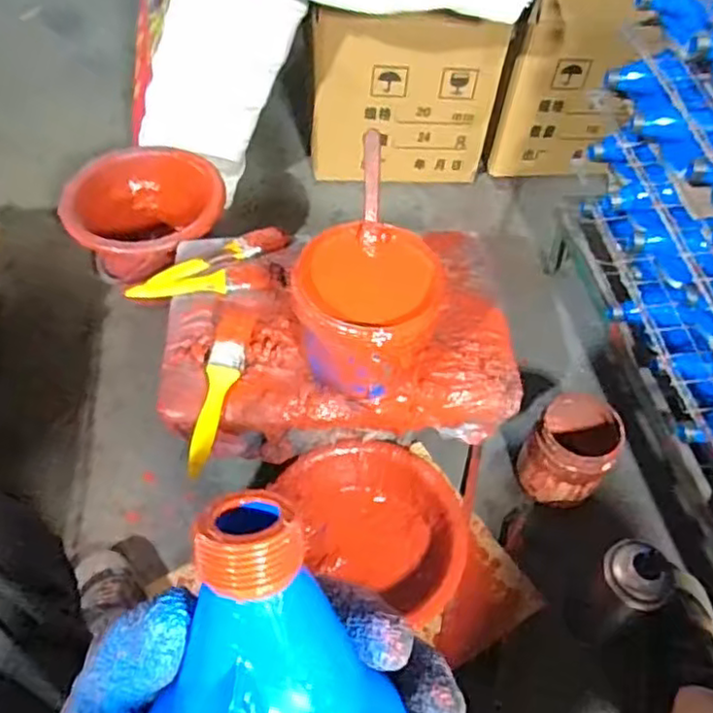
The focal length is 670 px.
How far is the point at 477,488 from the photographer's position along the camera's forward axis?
85.0cm

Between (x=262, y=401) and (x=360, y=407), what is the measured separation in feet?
0.337

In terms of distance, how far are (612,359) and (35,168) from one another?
105.9cm

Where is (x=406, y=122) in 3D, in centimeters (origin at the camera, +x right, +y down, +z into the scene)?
(8.2, -38.3, 109.2)

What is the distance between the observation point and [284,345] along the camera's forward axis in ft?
2.407

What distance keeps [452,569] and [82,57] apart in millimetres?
1282

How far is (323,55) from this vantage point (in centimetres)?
99.4

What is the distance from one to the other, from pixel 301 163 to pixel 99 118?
48.3cm

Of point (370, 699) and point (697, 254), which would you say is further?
point (697, 254)

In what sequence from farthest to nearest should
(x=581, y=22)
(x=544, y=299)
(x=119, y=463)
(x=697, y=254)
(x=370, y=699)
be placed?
(x=544, y=299) > (x=581, y=22) > (x=119, y=463) > (x=697, y=254) > (x=370, y=699)

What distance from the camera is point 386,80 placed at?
1.029m

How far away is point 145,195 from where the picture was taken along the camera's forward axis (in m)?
0.997

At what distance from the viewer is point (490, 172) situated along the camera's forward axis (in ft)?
3.975

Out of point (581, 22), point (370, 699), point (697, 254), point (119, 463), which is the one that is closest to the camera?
point (370, 699)

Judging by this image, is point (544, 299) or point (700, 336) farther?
point (544, 299)

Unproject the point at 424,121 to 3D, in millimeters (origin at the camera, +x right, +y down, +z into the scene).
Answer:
(110, -384, 1090)

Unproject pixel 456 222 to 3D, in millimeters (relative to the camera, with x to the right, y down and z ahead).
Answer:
(171, -229, 1144)

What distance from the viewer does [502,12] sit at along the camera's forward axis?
827mm

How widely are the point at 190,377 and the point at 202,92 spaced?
19.36 inches

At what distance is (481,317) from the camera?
0.768m

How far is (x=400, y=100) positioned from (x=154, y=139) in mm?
388

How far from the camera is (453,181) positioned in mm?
1181
